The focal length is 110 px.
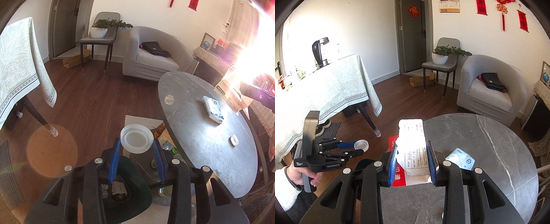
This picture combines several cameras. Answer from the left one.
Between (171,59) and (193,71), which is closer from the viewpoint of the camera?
(171,59)

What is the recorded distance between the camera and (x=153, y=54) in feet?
3.375

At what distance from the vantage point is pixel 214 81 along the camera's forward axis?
4.590ft

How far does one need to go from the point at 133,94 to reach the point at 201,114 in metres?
0.882

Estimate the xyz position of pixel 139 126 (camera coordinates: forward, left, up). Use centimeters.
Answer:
(13.0, -0.4, -1.5)

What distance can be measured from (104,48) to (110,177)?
1.731 m

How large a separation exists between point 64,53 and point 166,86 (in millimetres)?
2417

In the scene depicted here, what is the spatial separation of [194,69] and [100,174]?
1.714m

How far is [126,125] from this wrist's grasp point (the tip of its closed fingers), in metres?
0.658

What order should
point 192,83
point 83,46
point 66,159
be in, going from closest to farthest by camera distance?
1. point 192,83
2. point 66,159
3. point 83,46

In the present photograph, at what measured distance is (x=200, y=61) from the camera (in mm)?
1246

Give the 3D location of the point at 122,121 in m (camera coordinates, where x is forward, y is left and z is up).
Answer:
(0.800, 0.105, -0.057)

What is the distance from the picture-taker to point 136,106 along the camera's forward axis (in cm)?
95.1

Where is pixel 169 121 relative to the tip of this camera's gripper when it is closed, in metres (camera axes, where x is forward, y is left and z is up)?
(0.039, -0.055, 0.022)

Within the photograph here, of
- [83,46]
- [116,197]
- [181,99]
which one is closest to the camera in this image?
[181,99]

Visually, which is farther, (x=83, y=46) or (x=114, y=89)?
(x=83, y=46)

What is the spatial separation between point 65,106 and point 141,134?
2.893 ft

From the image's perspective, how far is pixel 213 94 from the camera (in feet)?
1.089

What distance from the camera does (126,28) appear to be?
3.599 ft

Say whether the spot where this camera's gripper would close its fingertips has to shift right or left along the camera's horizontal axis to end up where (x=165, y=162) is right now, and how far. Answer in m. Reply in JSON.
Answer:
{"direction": "right", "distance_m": 0.024}

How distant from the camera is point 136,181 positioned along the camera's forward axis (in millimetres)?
363

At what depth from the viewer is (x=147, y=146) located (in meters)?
0.118

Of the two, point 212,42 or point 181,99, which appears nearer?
point 181,99

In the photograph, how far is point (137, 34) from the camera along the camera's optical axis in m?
0.809

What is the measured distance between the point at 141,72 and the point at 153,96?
28.4 centimetres

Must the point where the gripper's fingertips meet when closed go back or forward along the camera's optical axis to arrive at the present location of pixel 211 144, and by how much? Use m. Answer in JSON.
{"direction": "forward", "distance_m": 0.026}

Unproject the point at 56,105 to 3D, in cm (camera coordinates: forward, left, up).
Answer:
(73.0, 70.9, 7.4)
